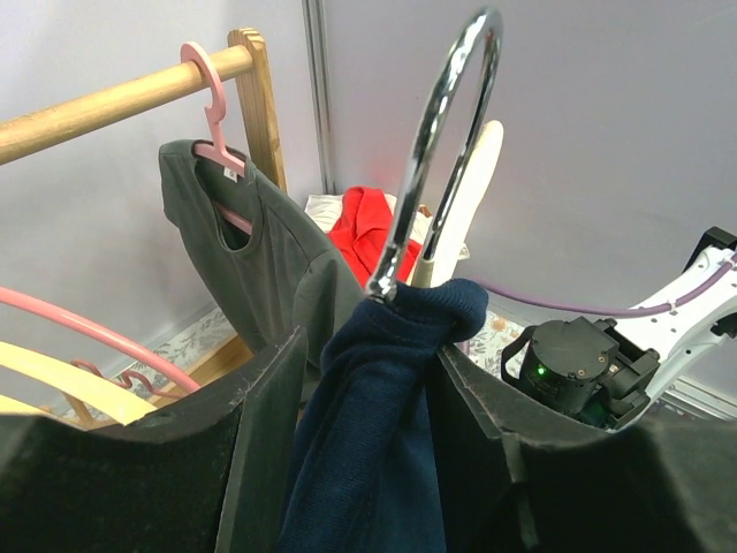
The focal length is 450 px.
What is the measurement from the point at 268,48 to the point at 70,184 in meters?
0.446

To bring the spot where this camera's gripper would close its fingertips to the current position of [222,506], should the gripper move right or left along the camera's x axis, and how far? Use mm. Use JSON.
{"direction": "left", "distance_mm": 19}

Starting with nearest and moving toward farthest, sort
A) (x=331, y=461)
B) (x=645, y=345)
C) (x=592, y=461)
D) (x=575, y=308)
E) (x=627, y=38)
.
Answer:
1. (x=592, y=461)
2. (x=331, y=461)
3. (x=645, y=345)
4. (x=627, y=38)
5. (x=575, y=308)

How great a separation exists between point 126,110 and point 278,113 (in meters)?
0.600

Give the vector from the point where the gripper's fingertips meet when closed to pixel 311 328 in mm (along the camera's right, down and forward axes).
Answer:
(-60, 31, 329)

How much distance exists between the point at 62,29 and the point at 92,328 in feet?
1.739

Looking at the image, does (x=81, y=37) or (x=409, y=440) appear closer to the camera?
(x=409, y=440)

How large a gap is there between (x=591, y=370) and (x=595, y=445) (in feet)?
1.038

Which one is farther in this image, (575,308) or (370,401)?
(575,308)

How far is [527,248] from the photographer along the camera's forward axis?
0.887 m

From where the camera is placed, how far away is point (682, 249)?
0.702m

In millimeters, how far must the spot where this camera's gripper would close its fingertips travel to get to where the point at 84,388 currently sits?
282

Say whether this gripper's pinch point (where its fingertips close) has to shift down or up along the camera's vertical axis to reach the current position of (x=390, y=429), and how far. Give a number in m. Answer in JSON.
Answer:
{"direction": "down", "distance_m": 0.021}

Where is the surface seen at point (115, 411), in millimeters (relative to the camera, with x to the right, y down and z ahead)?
(-188, 95, 326)

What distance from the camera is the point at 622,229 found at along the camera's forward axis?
745 mm

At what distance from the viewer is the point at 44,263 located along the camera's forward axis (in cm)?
71.2

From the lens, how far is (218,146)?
50.8 centimetres

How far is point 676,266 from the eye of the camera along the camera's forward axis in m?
0.721

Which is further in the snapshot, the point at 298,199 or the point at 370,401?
the point at 298,199

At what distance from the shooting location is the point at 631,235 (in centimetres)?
74.0

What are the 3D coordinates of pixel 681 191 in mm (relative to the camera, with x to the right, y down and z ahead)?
(463, -136, 660)

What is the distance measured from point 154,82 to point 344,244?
517 millimetres

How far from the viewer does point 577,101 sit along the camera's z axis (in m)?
0.688

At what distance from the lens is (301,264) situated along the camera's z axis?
44.9cm

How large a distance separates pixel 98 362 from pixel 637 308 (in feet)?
3.001

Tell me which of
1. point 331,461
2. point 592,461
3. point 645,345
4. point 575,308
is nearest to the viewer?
point 592,461

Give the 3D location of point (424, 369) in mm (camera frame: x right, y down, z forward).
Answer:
(16, 25, 131)
